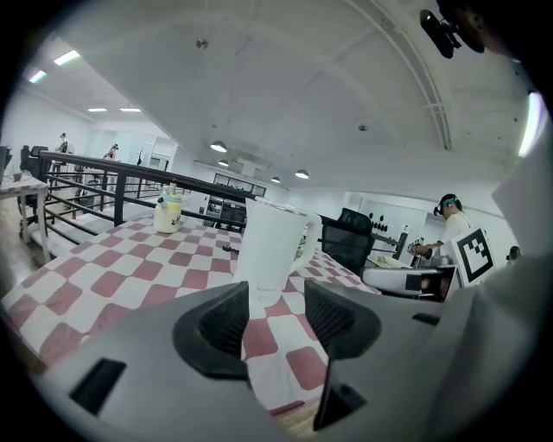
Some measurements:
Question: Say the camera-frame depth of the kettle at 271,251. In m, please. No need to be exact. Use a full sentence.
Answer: The range from the camera to the kettle at 271,251 is 0.3 meters.

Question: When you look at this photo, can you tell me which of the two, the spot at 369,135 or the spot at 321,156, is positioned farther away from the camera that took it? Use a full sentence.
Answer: Ranking the spot at 369,135 and the spot at 321,156 by depth, the farther comes out as the spot at 321,156.

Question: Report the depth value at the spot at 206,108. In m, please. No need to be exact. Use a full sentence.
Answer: The estimated depth of the spot at 206,108 from the camera is 3.0 meters.

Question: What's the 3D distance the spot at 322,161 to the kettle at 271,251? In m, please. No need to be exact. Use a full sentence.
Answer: Measured point to point, the spot at 322,161 and the kettle at 271,251 are 5.6 meters apart.

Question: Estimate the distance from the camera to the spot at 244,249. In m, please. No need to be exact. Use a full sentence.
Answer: The range from the camera to the spot at 244,249 is 0.3 meters.

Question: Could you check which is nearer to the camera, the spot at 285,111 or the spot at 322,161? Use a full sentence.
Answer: Between the spot at 285,111 and the spot at 322,161, the one more in the foreground is the spot at 285,111.

